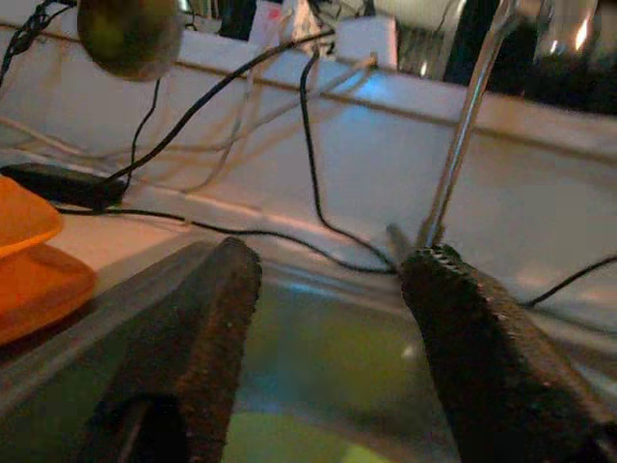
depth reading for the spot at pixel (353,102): 429 mm
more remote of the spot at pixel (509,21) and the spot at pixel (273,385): the spot at pixel (273,385)
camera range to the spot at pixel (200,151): 474 mm
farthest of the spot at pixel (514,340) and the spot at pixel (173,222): the spot at pixel (173,222)
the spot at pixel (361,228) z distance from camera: 465 mm
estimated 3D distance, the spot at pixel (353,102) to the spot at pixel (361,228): 146 mm
